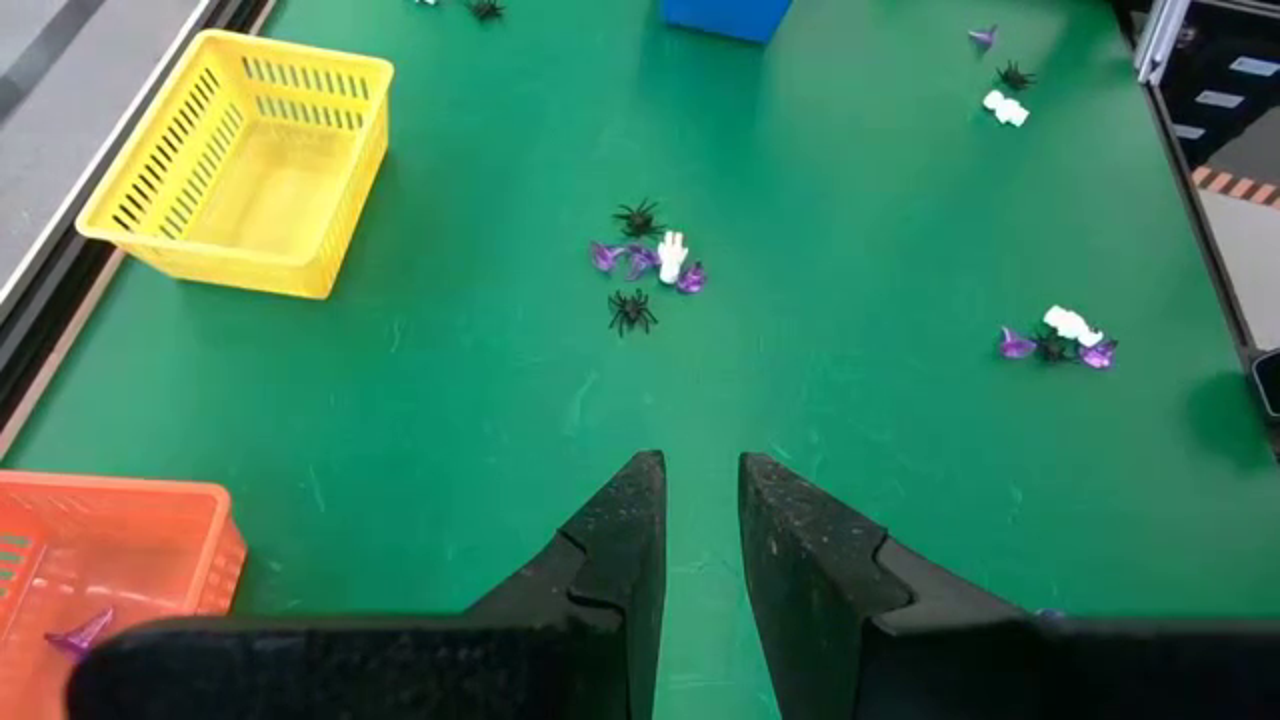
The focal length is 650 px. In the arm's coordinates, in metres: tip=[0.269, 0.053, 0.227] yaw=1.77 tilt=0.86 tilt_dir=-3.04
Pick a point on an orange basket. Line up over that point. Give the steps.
Orange basket: at (127, 547)
Spot straight below the gripper: (613, 637)
Error right in the picture: about -0.229 m
Error up in the picture: about 0.034 m
Picture right, in the arm's axes = (cos(yaw), sin(yaw)) = (cos(1.77), sin(1.77)) = (-0.198, 0.980)
Picture up, in the arm's axes = (-sin(yaw), cos(yaw)) = (-0.980, -0.198)
Move = error right * picture right + error up * picture up = -0.229 * (-0.198, 0.980) + 0.034 * (-0.980, -0.198) = (0.012, -0.231) m
New position = tip + move = (0.269, 0.053) + (0.012, -0.231) = (0.281, -0.178) m
Distance to move = sqrt(0.012^2 + (-0.231)^2) = 0.231 m
Lined up before moving (within 0.02 m)? 0.231 >= 0.02, so no
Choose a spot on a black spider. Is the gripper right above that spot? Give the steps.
Black spider: at (629, 309)
Spot straight below the gripper: (613, 637)
Error right in the picture: about 0.003 m
Error up in the picture: about 0.184 m
Picture right, in the arm's axes = (cos(yaw), sin(yaw)) = (cos(1.77), sin(1.77)) = (-0.198, 0.980)
Picture up, in the arm's axes = (-sin(yaw), cos(yaw)) = (-0.980, -0.198)
Move = error right * picture right + error up * picture up = 0.003 * (-0.198, 0.980) + 0.184 * (-0.980, -0.198) = (-0.181, -0.033) m
New position = tip + move = (0.269, 0.053) + (-0.181, -0.033) = (0.088, 0.020) m
Distance to move = sqrt((-0.181)^2 + (-0.033)^2) = 0.184 m
Lined up (within 0.02 m)? 0.184 >= 0.02, so no
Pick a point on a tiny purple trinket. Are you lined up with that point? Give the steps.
Tiny purple trinket: at (1015, 347)
Spot straight below the gripper: (613, 637)
Error right in the picture: about 0.257 m
Error up in the picture: about 0.179 m
Picture right, in the arm's axes = (cos(yaw), sin(yaw)) = (cos(1.77), sin(1.77)) = (-0.198, 0.980)
Picture up, in the arm's axes = (-sin(yaw), cos(yaw)) = (-0.980, -0.198)
Move = error right * picture right + error up * picture up = 0.257 * (-0.198, 0.980) + 0.179 * (-0.980, -0.198) = (-0.226, 0.216) m
New position = tip + move = (0.269, 0.053) + (-0.226, 0.216) = (0.043, 0.269) m
Distance to move = sqrt((-0.226)^2 + 0.216^2) = 0.313 m
Lined up (within 0.02 m)? 0.313 >= 0.02, so no
